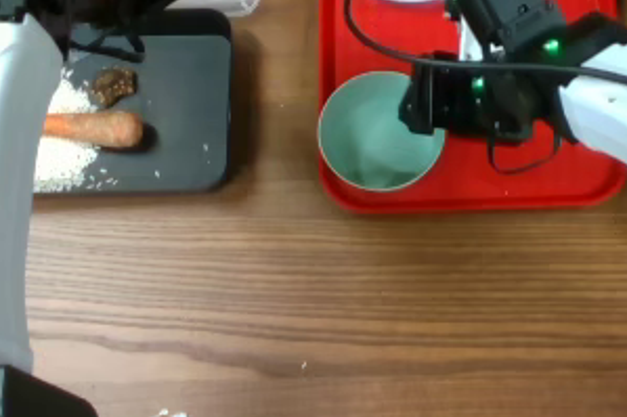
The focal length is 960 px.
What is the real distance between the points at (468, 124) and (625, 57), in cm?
21.1
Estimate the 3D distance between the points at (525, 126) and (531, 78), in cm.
16.9
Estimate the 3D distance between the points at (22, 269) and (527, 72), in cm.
34.0
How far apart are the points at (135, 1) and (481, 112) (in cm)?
27.5
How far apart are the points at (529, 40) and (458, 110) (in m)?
0.122
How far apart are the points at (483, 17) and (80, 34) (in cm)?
28.6
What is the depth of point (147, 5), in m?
0.664
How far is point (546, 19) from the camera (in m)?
0.688
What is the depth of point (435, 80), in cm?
78.0
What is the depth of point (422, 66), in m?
0.800
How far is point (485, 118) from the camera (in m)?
0.774
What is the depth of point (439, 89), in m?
0.781
